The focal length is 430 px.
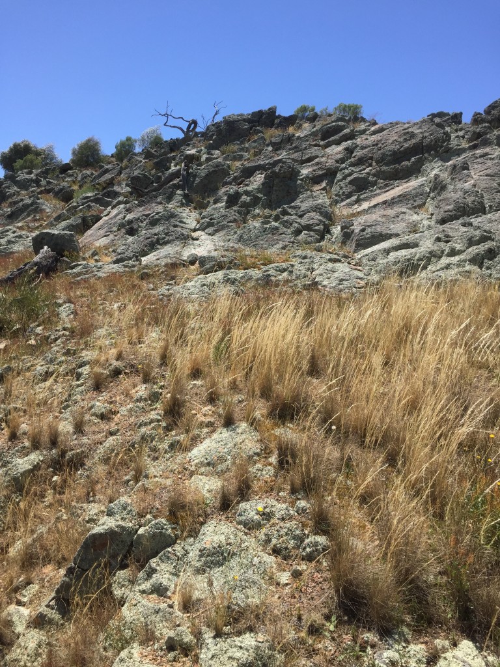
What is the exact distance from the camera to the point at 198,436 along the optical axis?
14.3 feet

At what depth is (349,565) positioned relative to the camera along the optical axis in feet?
8.46

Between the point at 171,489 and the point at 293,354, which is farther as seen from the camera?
the point at 293,354

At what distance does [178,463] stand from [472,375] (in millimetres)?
3045

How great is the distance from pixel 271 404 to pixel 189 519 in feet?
4.87

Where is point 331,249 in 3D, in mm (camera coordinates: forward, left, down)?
(11367, -2145, -2214)

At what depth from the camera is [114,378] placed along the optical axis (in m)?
5.79

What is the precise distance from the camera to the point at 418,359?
4.58 m

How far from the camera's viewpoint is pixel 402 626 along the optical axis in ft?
7.85

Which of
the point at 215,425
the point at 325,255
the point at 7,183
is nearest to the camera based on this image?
the point at 215,425

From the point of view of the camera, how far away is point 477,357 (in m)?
4.62

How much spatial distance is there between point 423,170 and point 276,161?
17.1 ft

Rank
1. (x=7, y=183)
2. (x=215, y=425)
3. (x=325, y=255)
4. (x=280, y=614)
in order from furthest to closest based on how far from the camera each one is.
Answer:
(x=7, y=183), (x=325, y=255), (x=215, y=425), (x=280, y=614)

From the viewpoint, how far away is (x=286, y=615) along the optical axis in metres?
2.54

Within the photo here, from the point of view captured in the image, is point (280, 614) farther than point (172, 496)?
No

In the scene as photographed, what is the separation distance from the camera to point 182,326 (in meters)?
6.56

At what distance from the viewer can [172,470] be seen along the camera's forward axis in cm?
393

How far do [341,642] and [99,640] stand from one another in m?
1.52

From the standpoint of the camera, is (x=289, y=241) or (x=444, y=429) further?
(x=289, y=241)

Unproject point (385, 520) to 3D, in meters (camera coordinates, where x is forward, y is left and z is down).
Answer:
(2.84, -0.89, 1.24)

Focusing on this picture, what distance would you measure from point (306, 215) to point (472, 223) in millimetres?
4759

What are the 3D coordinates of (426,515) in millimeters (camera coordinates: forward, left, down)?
(2883, -1186, 1221)

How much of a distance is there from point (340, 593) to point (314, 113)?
26644mm
